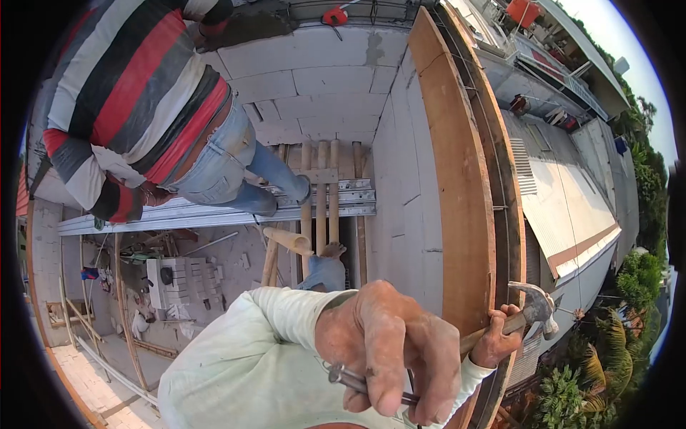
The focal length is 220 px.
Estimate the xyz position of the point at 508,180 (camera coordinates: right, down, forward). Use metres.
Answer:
(0.335, -0.072, 0.370)

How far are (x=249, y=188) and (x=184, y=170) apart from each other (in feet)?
1.884

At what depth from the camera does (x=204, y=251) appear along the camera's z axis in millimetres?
2855

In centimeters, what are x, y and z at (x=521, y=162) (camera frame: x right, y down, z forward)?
(402.4, -123.8, 386.1)

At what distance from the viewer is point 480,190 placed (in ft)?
1.145

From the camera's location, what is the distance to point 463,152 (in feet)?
1.319

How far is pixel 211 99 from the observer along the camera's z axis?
431mm

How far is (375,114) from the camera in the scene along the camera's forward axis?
3.930 feet

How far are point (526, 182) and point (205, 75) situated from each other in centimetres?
597.5

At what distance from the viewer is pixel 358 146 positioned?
5.179ft

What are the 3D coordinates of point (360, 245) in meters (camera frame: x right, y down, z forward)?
(0.071, 0.205, 1.495)

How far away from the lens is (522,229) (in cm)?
34.1

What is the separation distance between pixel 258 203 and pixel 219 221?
0.586 meters

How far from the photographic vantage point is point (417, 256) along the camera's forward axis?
72.1 cm

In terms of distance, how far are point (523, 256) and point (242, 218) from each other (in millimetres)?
1563

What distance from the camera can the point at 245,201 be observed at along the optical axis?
1.041 meters

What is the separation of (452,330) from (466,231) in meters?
0.359

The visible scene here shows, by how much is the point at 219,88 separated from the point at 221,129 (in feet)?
0.389
